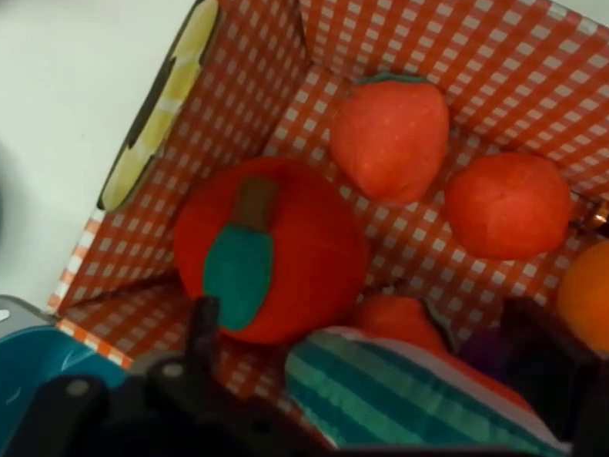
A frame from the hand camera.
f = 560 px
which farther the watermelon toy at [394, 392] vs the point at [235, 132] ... point at [235, 132]
